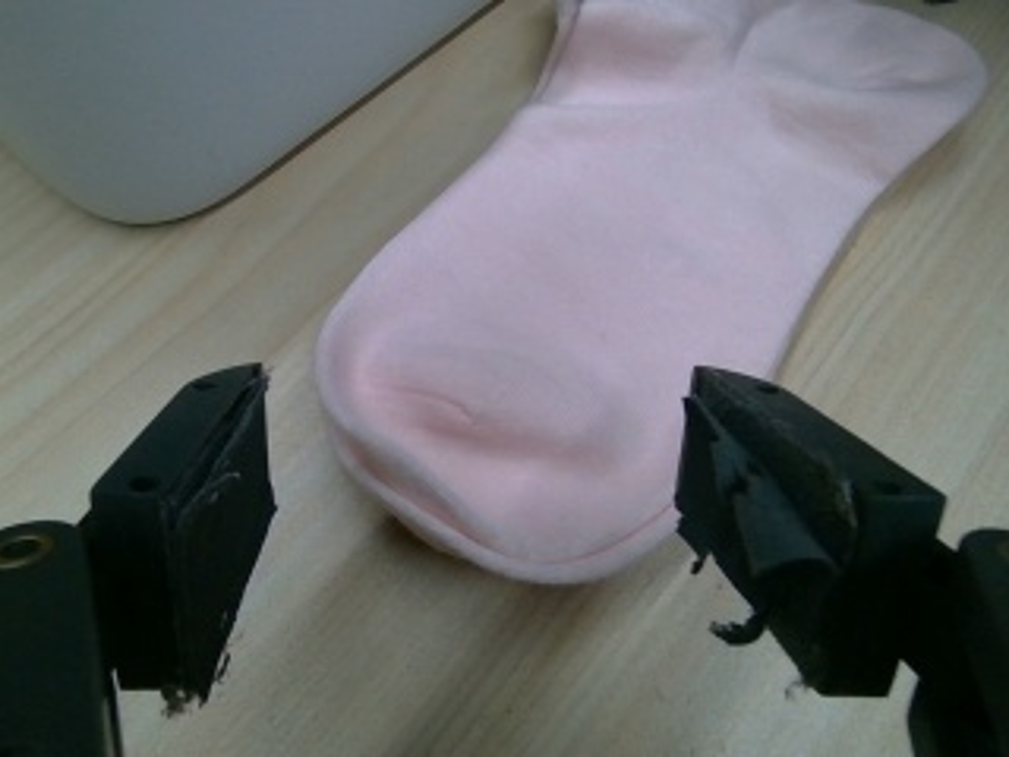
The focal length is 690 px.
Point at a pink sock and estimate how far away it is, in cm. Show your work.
Location: (613, 260)
Edges: (494, 148), (782, 353)
Apparent size = √((782 − 494)² + (353 − 148)²) = 354 px
Real size ≈ 7.8 cm
Distance from the camera = focal length × real size / apparent size = 690 × 7.8 / 354 = 15.2 cm
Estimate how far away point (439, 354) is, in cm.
12.3
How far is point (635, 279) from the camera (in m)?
0.14
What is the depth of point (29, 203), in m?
0.17
